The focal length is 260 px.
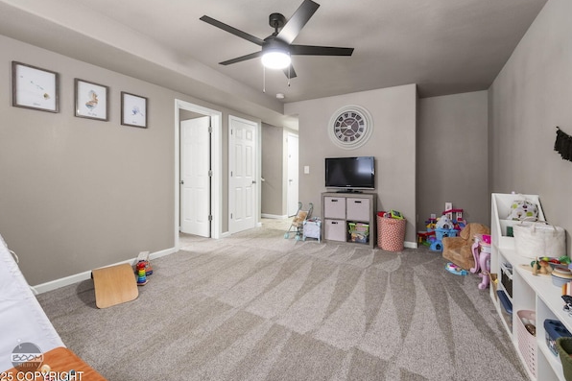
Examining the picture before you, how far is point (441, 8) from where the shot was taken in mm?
2066

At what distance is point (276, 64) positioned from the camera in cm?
222

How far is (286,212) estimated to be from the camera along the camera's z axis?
246 inches

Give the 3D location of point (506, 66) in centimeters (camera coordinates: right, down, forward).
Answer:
(252, -142, 299)

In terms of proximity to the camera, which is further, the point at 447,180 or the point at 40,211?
the point at 447,180

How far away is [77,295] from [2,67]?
200 cm

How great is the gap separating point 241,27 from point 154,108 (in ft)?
5.25

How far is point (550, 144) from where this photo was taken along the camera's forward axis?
6.31 feet

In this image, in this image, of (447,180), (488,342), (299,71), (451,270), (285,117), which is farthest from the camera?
(285,117)

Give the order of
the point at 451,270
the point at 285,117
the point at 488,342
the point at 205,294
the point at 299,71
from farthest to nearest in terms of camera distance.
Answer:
the point at 285,117, the point at 299,71, the point at 451,270, the point at 205,294, the point at 488,342

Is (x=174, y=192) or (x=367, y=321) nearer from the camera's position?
(x=367, y=321)

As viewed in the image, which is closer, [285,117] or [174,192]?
[174,192]

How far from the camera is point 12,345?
1129 millimetres

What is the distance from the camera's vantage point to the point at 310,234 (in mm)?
4144

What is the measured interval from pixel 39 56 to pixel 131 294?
7.42 feet

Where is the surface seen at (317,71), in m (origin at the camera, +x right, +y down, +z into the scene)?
(0.39, -1.51, 3.29)

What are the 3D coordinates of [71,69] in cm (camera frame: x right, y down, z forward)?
(-207, -117, 249)

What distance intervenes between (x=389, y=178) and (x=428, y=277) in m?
1.67

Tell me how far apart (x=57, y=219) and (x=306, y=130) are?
3.56 meters

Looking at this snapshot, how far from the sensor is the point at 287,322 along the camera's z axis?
73.6 inches

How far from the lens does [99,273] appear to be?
233 centimetres

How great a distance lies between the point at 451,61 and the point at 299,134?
237 centimetres

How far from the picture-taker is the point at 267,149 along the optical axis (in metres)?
6.07
